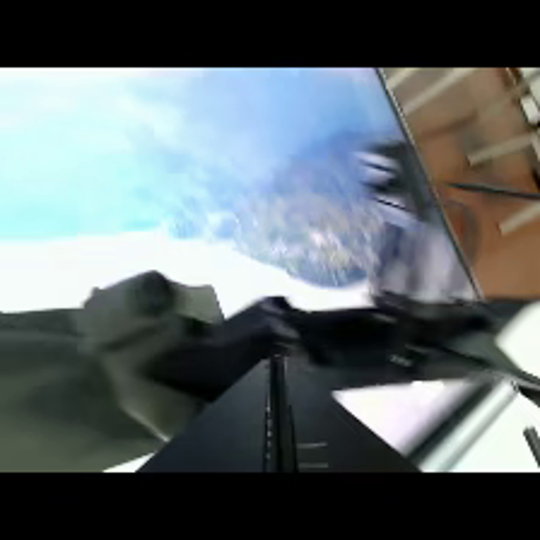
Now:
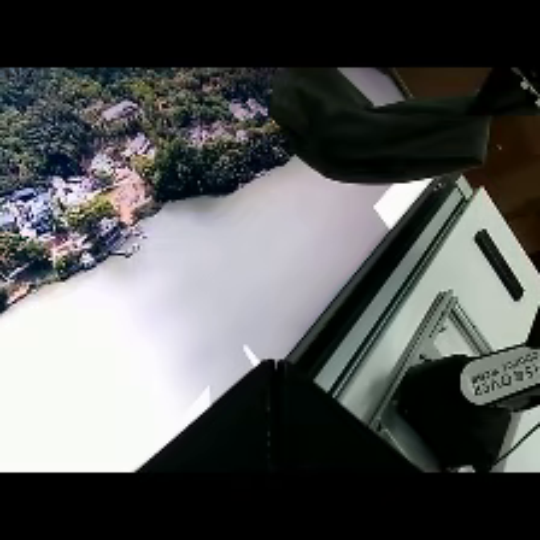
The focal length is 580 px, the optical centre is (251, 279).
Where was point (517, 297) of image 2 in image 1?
out of view
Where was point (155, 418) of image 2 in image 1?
out of view
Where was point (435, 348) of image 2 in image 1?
out of view
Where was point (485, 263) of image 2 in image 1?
out of view
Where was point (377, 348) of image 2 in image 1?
out of view
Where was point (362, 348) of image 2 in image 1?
out of view
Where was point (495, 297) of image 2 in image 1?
out of view
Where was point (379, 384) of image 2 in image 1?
out of view
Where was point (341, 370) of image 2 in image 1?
out of view
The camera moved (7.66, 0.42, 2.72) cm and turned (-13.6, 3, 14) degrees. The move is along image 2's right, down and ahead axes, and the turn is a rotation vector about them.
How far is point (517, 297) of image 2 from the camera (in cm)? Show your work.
In image 1: out of view, so can't triangulate
Estimated depth ≈ 106.7 cm
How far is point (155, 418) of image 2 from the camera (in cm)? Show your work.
In image 1: out of view, so can't triangulate
Estimated depth ≈ 55.2 cm
